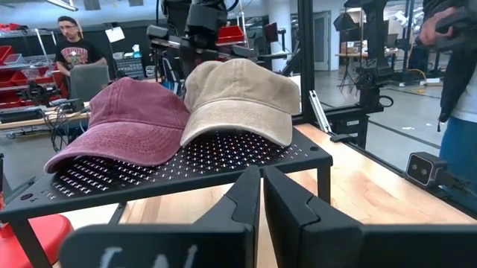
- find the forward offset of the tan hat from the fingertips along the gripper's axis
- 0.212 metres
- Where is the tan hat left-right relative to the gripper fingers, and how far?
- left by 0.008 metres
